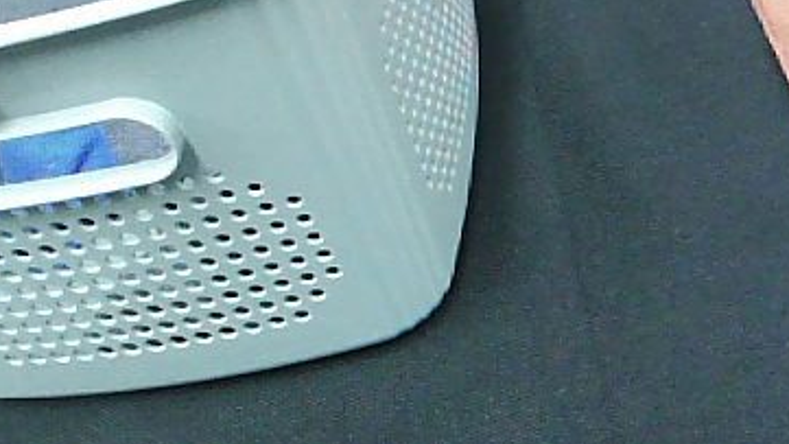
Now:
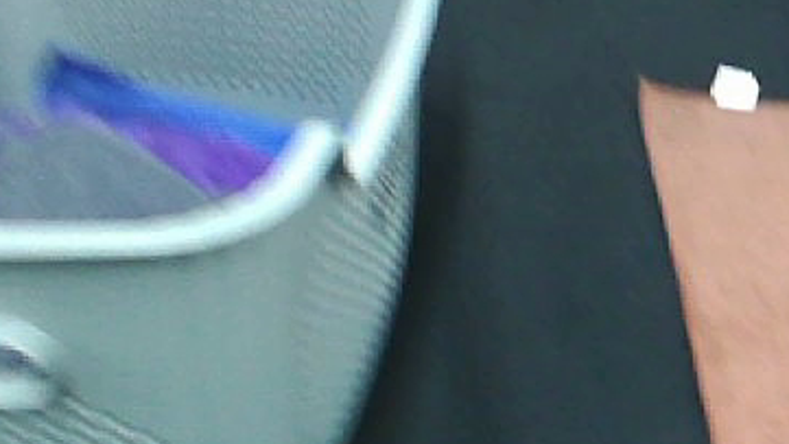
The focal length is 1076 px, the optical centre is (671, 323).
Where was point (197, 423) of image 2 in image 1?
[318, 172]
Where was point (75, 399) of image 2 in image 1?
[199, 165]
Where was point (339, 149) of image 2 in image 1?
out of view
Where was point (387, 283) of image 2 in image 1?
[460, 50]
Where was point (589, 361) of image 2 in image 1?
[675, 89]
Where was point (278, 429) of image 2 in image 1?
[394, 174]
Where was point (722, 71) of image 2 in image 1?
out of view
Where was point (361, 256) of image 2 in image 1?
[428, 16]
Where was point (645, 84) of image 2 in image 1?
out of view
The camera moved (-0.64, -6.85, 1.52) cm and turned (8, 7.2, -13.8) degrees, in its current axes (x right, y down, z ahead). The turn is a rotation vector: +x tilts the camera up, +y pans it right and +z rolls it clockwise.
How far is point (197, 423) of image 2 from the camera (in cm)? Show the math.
Match in image 1: (318, 172)
Lens distortion: small
Without the rotation = (318, 172) rotated by (-8, -7.2, 13.8) degrees = (200, 220)
Parallax in y = 220 - 423 = -203 px
Pixels from centre = 220 - 323 = -103 px
Depth = (focal length * move down - pixels from centre * move ahead) / parallax = (1076 * (-6.85) - (-103) * 1.52) / (-203) = (-7370.6 - (-156.56)) / (-203) = -7214.04 / (-203) = 35.5 cm
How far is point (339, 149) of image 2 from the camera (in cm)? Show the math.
Match in image 1: out of view, so can't triangulate
Depth: about 38.2 cm
